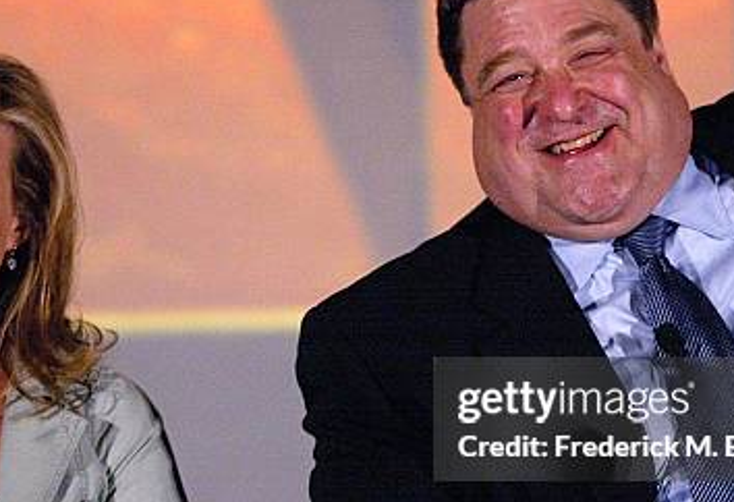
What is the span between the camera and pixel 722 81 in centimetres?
641

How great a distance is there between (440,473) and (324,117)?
1.63 m

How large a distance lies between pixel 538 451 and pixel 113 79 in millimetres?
1637

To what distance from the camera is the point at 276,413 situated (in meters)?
6.38

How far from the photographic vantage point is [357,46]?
6.38 metres

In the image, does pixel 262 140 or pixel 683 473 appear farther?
pixel 262 140

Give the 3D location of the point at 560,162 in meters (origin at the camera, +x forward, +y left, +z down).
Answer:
(4.97, -0.27, -0.12)

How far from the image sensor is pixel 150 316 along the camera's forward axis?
6.31m

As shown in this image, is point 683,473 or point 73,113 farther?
point 73,113

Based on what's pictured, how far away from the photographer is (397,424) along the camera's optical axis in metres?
4.89

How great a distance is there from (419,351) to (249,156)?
4.91 feet

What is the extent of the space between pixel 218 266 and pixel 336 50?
0.44 meters

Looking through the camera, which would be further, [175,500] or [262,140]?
[262,140]

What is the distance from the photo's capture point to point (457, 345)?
4.92 meters

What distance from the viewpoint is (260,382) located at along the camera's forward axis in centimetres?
638

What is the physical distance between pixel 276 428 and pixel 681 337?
5.35 feet

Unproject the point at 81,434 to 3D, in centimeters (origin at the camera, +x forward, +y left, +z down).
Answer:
(535, 42, 27)

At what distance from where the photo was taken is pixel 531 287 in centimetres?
499

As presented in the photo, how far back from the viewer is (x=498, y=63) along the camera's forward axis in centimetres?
507

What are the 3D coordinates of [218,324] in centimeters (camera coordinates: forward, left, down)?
(634, 26, 13)

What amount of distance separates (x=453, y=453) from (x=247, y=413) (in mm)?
1535
